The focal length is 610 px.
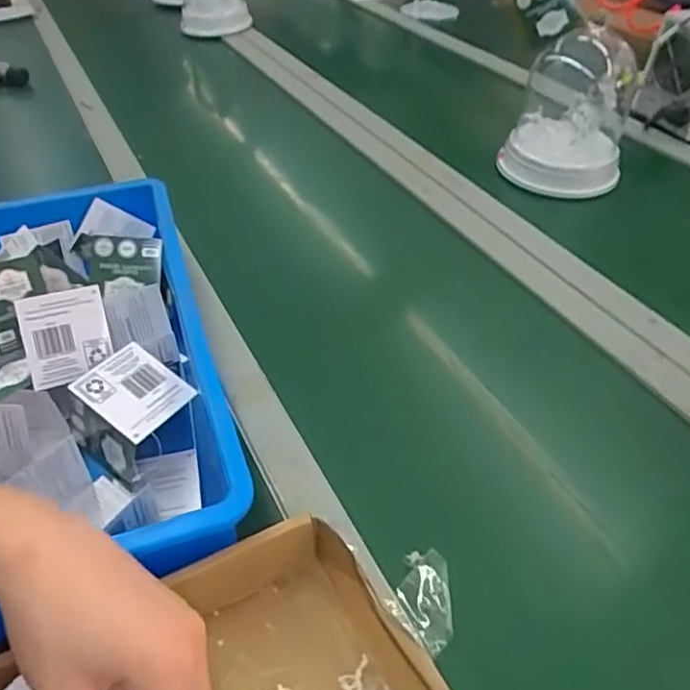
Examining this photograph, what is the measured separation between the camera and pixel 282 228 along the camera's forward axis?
190.2 cm

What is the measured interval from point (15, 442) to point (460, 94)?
1.494m

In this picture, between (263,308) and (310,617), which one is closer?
(310,617)

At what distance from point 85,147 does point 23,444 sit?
75.9 cm

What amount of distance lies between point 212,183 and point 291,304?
0.540 metres

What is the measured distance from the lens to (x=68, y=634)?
270 mm

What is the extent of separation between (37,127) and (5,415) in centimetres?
77.8

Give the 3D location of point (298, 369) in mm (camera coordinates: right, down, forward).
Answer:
(-183, 89, 2343)

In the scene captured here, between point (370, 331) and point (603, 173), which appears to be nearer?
point (603, 173)

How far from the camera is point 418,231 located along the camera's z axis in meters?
1.615

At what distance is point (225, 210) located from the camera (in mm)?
1943

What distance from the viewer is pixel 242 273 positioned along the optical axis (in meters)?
2.172

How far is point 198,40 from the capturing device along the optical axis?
47.67 inches

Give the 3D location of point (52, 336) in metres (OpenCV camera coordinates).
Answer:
(-0.225, -0.007, 0.455)

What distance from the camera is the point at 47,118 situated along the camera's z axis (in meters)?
0.998

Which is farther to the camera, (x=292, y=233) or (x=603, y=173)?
(x=292, y=233)

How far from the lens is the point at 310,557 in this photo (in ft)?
1.374

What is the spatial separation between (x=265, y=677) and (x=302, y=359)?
6.490 ft

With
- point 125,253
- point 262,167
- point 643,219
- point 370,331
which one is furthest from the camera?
point 370,331

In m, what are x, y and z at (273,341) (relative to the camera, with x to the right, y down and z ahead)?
(-0.280, -0.017, 2.348)

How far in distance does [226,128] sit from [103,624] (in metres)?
1.419

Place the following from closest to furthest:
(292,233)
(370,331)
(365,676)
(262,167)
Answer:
(365,676), (262,167), (292,233), (370,331)

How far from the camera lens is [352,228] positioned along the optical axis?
1753mm
